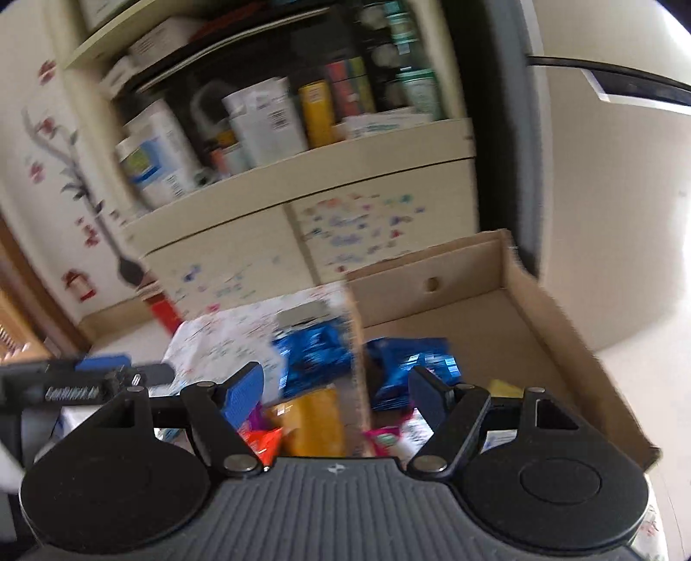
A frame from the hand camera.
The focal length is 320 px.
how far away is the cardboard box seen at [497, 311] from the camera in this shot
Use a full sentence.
From the look of it, the cardboard box seen at [497, 311] is 33.5 centimetres from the camera.
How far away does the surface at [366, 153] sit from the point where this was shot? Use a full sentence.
The camera's distance to the surface at [366, 153] comes out to 38.5 centimetres.
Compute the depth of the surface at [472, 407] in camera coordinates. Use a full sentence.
The camera is separated from the surface at [472, 407] by 7.8 centimetres.
